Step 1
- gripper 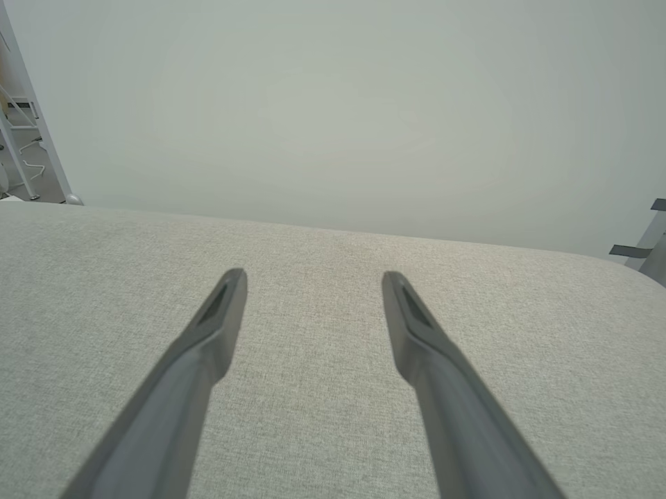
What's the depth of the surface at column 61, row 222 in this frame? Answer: 39.4 centimeters
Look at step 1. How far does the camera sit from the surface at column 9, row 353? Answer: 22.8 centimeters
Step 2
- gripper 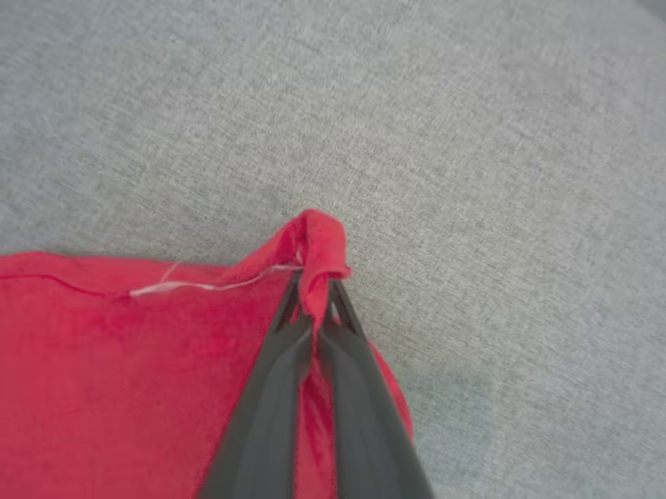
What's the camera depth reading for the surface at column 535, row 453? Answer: 13.5 centimeters
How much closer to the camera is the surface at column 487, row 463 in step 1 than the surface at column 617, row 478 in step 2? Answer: 8.3 centimeters
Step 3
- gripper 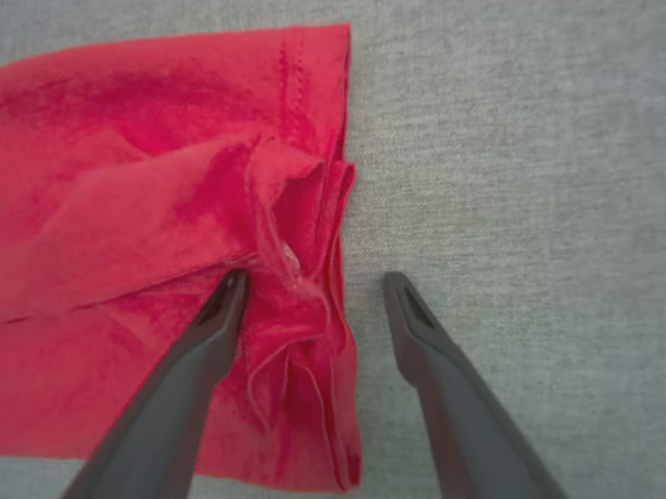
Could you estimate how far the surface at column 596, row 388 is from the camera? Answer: 9.8 centimeters
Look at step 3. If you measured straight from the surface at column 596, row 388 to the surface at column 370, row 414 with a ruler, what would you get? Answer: 6.2 centimeters
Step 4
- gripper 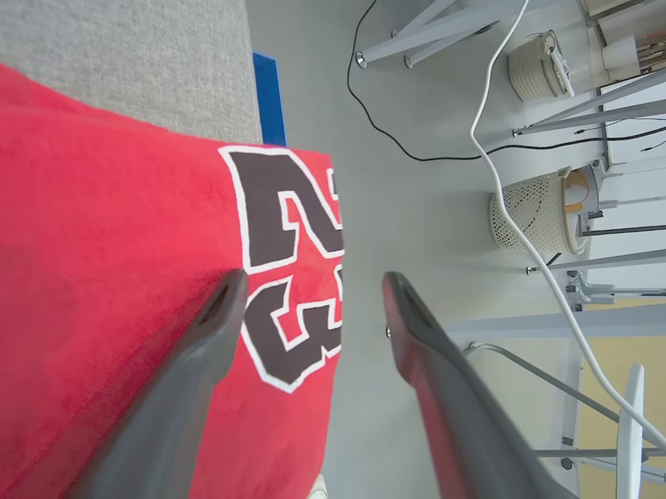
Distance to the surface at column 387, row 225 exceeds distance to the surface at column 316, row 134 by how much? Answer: 15.2 centimeters
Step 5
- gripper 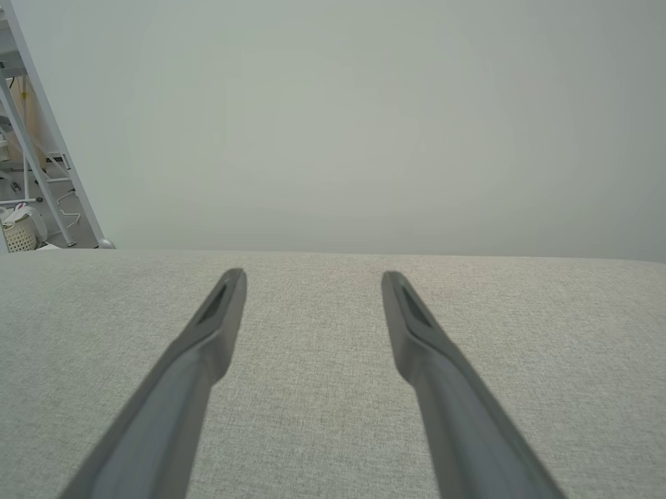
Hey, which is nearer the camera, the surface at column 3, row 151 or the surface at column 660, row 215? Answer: the surface at column 660, row 215
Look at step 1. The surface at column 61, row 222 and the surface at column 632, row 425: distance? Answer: 58.7 centimeters
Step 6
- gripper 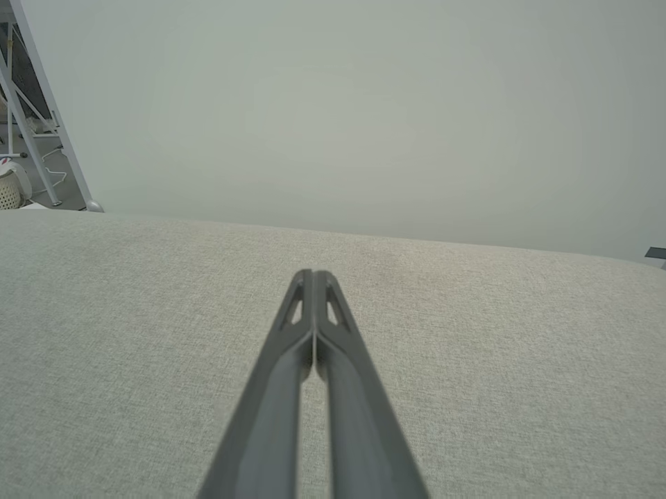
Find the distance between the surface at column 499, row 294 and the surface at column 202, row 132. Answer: 52.0 centimeters
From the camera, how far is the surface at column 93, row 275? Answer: 31.6 centimeters
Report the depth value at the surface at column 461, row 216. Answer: 57.8 centimeters
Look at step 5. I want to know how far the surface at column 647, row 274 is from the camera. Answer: 37.1 centimeters
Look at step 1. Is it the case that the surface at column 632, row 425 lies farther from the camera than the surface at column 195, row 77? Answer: no
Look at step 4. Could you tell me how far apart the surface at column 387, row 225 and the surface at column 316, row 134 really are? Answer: 32.0 centimeters
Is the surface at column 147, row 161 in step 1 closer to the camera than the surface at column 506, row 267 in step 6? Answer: no
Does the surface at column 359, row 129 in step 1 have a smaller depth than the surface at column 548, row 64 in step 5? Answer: no
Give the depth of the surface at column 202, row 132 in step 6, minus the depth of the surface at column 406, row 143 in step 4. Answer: -49.2 centimeters
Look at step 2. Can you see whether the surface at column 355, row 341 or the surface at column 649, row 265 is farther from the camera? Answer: the surface at column 649, row 265
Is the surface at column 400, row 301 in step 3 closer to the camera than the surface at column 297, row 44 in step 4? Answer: yes
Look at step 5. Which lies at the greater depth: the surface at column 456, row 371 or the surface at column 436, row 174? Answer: the surface at column 436, row 174
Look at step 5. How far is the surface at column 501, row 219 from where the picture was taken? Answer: 55.3 centimeters
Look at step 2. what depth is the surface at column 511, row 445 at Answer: 13.3 centimeters
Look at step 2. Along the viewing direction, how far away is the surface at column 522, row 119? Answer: 13.0 centimeters
